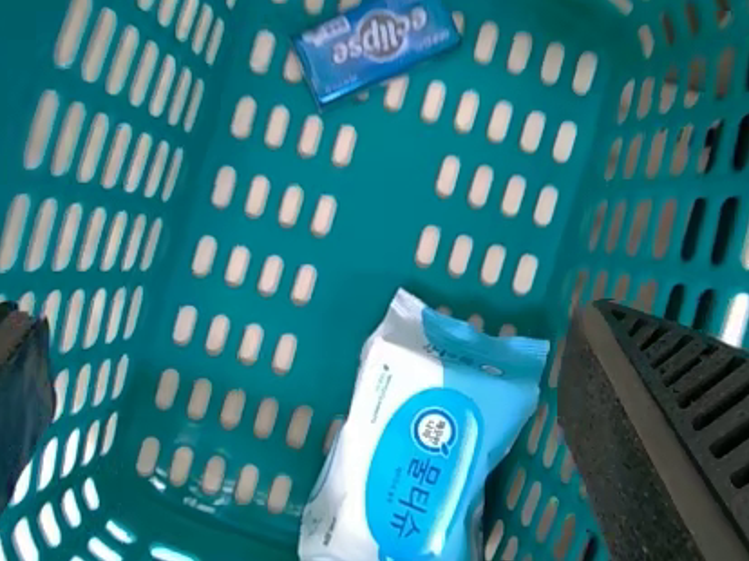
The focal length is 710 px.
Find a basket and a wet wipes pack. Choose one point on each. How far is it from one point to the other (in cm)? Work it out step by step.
Basket: at (657, 127), depth: about 30.2 cm
Wet wipes pack: at (445, 389), depth: about 31.6 cm
Difference across the image: about 14.6 cm
Depth difference = 31.6 - 30.2 = 1.4 cm
Total distance = sqrt(difference across the image^2 + depth difference^2) = sqrt(14.6^2 + 1.4^2) = 14.7 cm
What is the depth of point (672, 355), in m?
0.099
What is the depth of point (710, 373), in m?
0.092
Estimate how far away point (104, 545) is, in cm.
32.1
